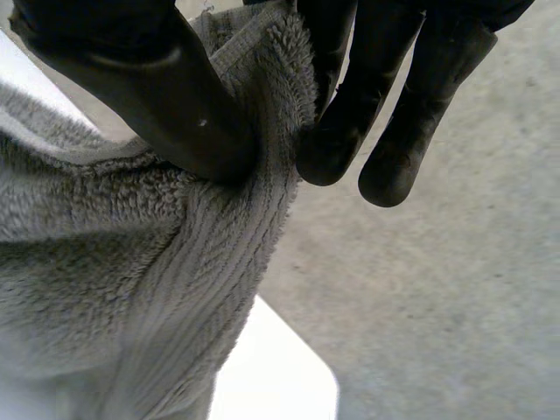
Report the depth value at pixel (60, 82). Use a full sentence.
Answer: Relative to the camera, pixel (60, 82) sits at a depth of 0.821 meters.
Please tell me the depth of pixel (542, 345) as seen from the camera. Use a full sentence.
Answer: The camera depth at pixel (542, 345) is 0.642 meters.
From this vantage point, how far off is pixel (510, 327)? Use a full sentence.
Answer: From where the picture was taken, pixel (510, 327) is about 0.652 meters away.
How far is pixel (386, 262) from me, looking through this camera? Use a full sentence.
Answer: The distance between the lens and pixel (386, 262) is 0.693 meters.
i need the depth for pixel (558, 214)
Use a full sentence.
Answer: The camera is separated from pixel (558, 214) by 0.606 meters.
